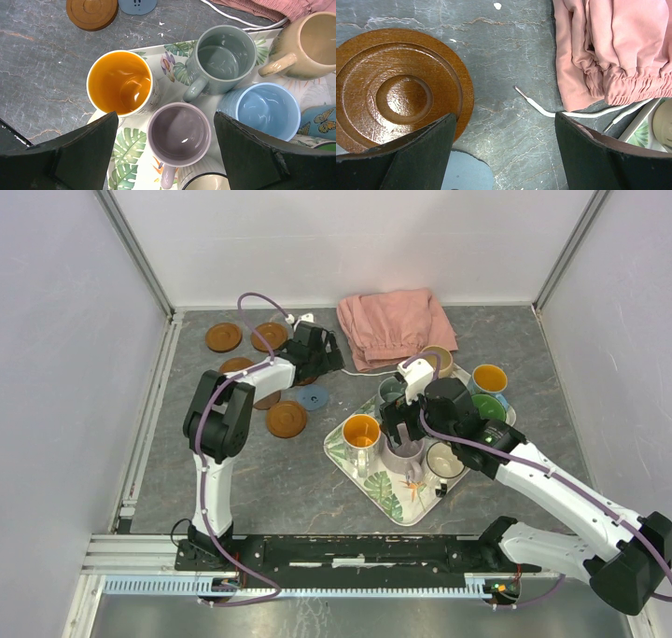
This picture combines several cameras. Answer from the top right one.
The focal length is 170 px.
Which one's nearer, the blue coaster at (466, 172) or the ringed brown coaster at (403, 91)? Pretty sure it's the ringed brown coaster.
Give an estimate of the distance between the point at (405, 36) and the ringed brown coaster at (403, 91). Round it. They're about 4 centimeters apart.
Does the point at (599, 110) lie farther from the camera than the point at (375, 34)? (yes/no) Yes
Which is further into the scene, the point at (559, 75) or the point at (405, 36)? Looks like the point at (559, 75).
Could you estimate how far the point at (543, 65) is from the camera? Round it. 19 centimeters from the camera.
From the camera's point of view, is the point at (445, 69) more than 20 centimeters away? (yes/no) No
Quick one: depth of the point at (420, 80)? Round it. Roughly 14 centimeters.
